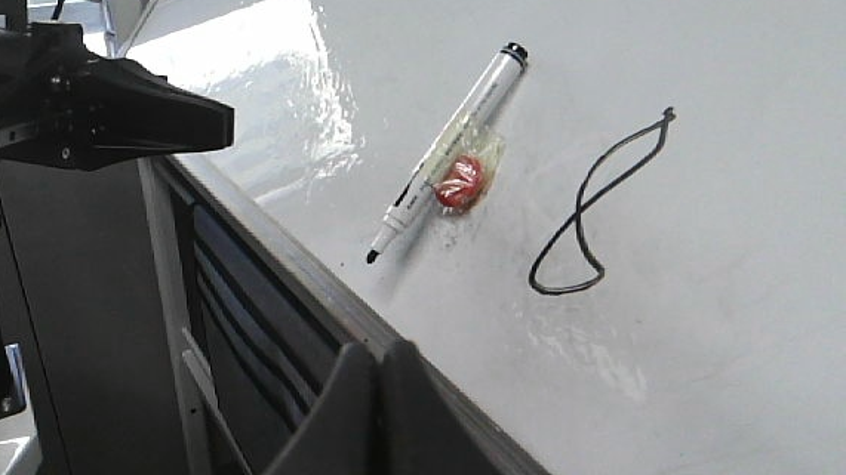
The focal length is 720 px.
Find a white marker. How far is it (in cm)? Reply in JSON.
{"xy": [508, 62], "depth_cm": 37.8}
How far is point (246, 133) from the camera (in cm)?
58.3
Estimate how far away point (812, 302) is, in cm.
24.4
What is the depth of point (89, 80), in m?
0.35
